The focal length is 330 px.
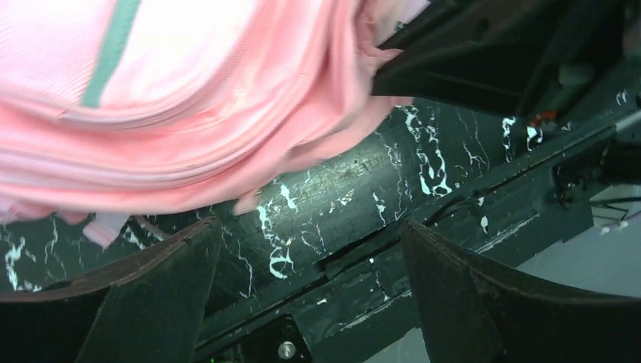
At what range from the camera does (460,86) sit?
0.159 m

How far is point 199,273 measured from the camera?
12.2 centimetres

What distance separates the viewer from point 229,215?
0.342 m

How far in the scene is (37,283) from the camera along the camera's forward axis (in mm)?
301

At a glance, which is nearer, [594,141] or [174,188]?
[174,188]

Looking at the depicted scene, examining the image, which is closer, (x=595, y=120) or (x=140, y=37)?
(x=140, y=37)

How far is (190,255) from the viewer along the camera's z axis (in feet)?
0.367

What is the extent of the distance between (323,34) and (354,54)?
0.056 ft

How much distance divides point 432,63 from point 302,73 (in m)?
0.061

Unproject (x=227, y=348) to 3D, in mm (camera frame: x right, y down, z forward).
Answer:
(-97, 182, 361)

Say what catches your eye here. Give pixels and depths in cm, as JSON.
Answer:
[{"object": "bag", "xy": [174, 113], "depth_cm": 14.3}]

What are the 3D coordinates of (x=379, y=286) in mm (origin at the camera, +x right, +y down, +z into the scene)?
(81, 126, 405)

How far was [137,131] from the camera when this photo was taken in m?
0.148

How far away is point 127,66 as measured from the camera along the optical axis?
0.139m

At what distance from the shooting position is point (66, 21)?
0.436 feet

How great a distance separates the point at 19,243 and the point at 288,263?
253mm

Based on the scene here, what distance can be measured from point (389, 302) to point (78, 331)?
39.2cm

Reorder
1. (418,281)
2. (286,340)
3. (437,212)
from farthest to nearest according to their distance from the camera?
(437,212) > (286,340) > (418,281)
